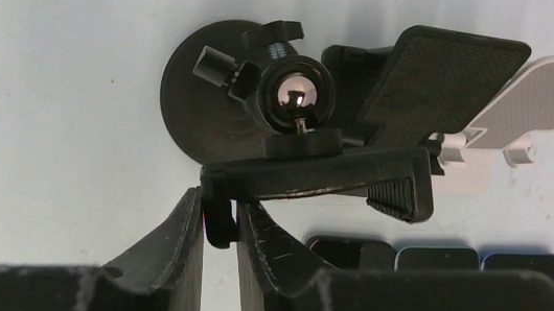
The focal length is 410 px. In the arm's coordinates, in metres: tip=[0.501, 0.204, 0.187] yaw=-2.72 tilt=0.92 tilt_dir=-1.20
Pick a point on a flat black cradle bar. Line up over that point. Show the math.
Flat black cradle bar: at (319, 170)
Spot straight below the gripper: (220, 196)
Error right in the image ≈ 0.033 m
Error up in the image ≈ 0.009 m
Image right, in the arm's axes = (cos(yaw), sin(yaw)) = (cos(-2.72), sin(-2.72)) = (-0.912, -0.409)
Image up, in the arm's axes = (-sin(yaw), cos(yaw)) = (0.409, -0.912)
Move = error right × image right + error up × image up = 0.033 × (-0.912, -0.409) + 0.009 × (0.409, -0.912) = (-0.026, -0.022) m
New position = tip + move = (0.501, 0.204) + (-0.026, -0.022) = (0.475, 0.182) m
Length of the move = √((-0.026)² + (-0.022)²) = 0.034 m
Already lined up (within 0.02 m)? 0.034 ≥ 0.02, so no
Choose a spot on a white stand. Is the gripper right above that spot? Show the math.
White stand: at (525, 118)
Spot straight below the gripper: (220, 196)
Error right in the image ≈ 0.191 m
Error up in the image ≈ 0.037 m
Image right, in the arm's axes = (cos(yaw), sin(yaw)) = (cos(-2.72), sin(-2.72)) = (-0.912, -0.409)
Image up, in the arm's axes = (-sin(yaw), cos(yaw)) = (0.409, -0.912)
Move = error right × image right + error up × image up = 0.191 × (-0.912, -0.409) + 0.037 × (0.409, -0.912) = (-0.159, -0.112) m
New position = tip + move = (0.501, 0.204) + (-0.159, -0.112) = (0.342, 0.092) m
Length of the move = √((-0.159)² + (-0.112)²) = 0.194 m
Lined up (within 0.02 m)? 0.194 ≥ 0.02, so no
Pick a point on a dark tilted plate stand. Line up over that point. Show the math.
Dark tilted plate stand: at (439, 77)
Spot straight below the gripper: (220, 196)
Error right in the image ≈ 0.118 m
Error up in the image ≈ 0.056 m
Image right, in the arm's axes = (cos(yaw), sin(yaw)) = (cos(-2.72), sin(-2.72)) = (-0.912, -0.409)
Image up, in the arm's axes = (-sin(yaw), cos(yaw)) = (0.409, -0.912)
Move = error right × image right + error up × image up = 0.118 × (-0.912, -0.409) + 0.056 × (0.409, -0.912) = (-0.085, -0.099) m
New position = tip + move = (0.501, 0.204) + (-0.085, -0.099) = (0.416, 0.105) m
Length of the move = √((-0.085)² + (-0.099)²) = 0.130 m
Already lined up (within 0.02 m)? 0.130 ≥ 0.02, so no
